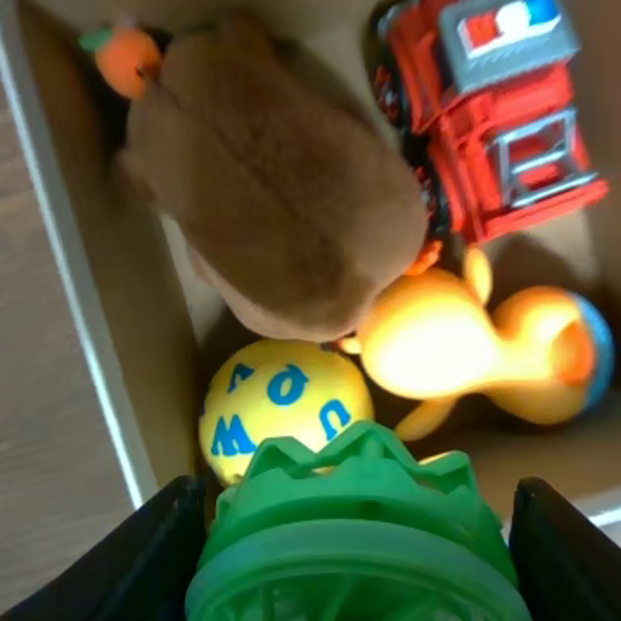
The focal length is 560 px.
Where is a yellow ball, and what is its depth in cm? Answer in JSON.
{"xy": [288, 390], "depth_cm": 19.1}
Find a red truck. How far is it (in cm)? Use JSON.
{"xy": [473, 82], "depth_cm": 17.6}
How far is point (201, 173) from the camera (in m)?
0.164
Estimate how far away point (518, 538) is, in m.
0.087
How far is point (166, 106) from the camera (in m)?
0.167
